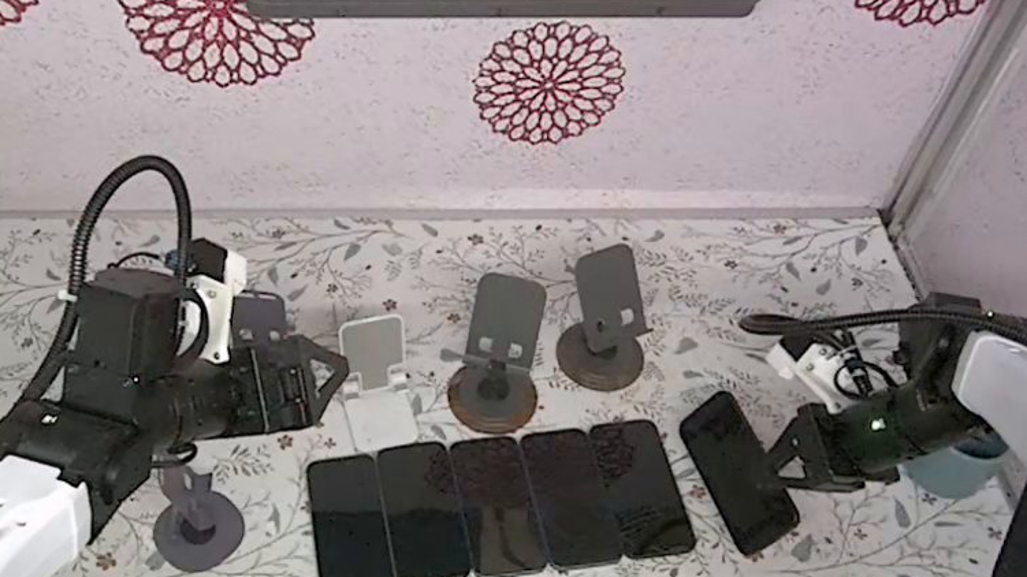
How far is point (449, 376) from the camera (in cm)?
108.3
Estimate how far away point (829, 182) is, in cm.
125.0
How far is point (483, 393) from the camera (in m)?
1.061
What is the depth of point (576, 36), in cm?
110.4
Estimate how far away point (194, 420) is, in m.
0.702
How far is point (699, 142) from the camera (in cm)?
121.6
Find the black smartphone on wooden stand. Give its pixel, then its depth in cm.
(423, 502), 99.5 cm
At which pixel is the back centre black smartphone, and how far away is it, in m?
(360, 562), 0.948 m
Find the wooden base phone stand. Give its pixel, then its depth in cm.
(494, 391), 106.1 cm
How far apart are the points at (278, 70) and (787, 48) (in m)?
0.560
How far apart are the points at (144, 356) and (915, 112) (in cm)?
96.6
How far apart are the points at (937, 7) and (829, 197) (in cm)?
26.6
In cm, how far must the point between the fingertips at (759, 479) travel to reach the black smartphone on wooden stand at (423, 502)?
31.4
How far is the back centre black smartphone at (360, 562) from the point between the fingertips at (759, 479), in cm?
37.6
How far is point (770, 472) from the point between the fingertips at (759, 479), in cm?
1.5
